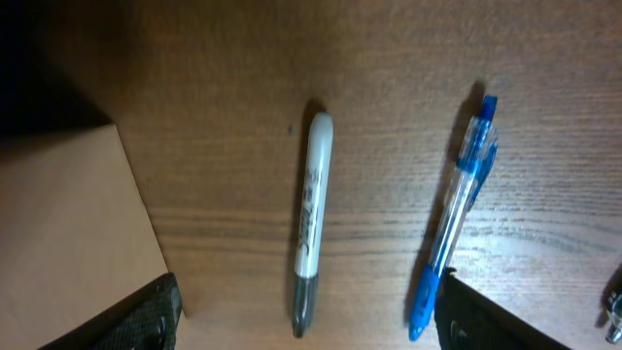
Query: Robot, how far are your fingertips from the blue pen located at (x=478, y=151)?
A: 6 centimetres B: 10 centimetres C: 3 centimetres D: 2 centimetres
Result: B: 10 centimetres
